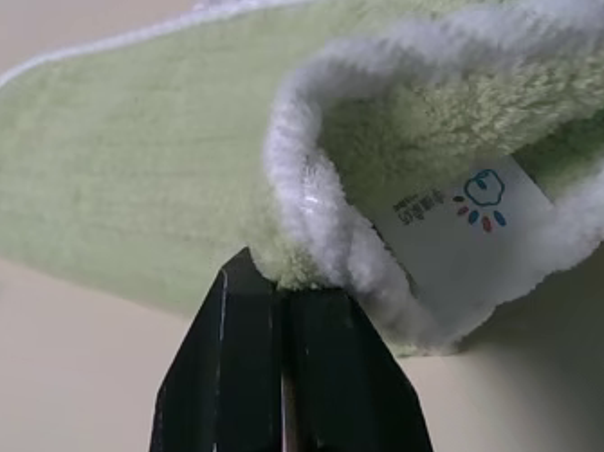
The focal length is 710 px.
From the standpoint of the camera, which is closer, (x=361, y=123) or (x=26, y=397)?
(x=361, y=123)

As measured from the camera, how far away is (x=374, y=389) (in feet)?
0.289

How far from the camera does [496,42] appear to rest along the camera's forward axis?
0.376ft

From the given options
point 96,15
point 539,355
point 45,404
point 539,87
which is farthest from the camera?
point 96,15

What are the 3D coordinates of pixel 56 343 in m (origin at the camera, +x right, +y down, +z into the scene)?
(-0.107, 0.051, 0.297)

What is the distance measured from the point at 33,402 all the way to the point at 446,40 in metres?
0.243

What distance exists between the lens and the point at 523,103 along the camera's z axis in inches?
4.69

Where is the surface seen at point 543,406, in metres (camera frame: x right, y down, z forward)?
(0.050, 0.038, 0.157)

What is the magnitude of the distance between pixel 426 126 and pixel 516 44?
0.062 feet

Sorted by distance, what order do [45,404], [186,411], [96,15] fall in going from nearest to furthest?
[186,411]
[45,404]
[96,15]

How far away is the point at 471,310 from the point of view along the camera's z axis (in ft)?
0.438

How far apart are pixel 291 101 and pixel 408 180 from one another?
0.030 m

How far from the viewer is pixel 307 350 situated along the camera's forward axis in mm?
94

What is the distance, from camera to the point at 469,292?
5.24 inches

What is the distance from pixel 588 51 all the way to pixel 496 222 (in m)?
0.033

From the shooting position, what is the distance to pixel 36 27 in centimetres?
51.8

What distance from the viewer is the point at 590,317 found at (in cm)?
15.9

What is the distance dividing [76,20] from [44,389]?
273 mm

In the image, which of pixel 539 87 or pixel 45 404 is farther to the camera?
pixel 45 404

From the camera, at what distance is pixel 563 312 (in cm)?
16.3

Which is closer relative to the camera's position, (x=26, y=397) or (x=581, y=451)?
(x=581, y=451)

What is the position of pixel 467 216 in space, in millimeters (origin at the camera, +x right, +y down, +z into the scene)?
(29, -2, 133)
